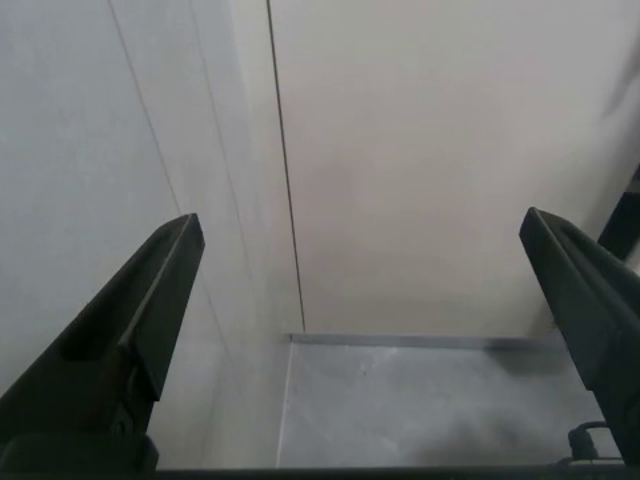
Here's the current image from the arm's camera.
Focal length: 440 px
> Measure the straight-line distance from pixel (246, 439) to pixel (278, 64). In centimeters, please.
45.2 cm.
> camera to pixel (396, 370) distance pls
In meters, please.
0.826 m.
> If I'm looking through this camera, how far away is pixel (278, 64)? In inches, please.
18.6 in.
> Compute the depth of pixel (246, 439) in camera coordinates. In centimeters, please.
55.1 cm.
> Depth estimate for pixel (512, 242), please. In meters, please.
0.622 m.
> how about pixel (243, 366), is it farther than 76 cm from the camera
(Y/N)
N.
